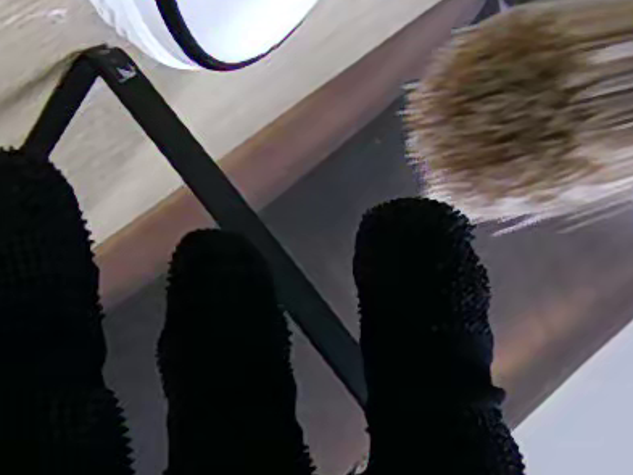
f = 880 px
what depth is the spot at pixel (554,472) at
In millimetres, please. 483 millimetres
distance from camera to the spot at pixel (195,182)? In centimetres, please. 26.6 centimetres
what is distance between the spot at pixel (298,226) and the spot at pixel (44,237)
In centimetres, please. 39.6 centimetres
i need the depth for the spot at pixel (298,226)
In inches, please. 19.4 inches
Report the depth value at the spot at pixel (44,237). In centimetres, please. 9.7 centimetres
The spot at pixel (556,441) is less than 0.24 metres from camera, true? No
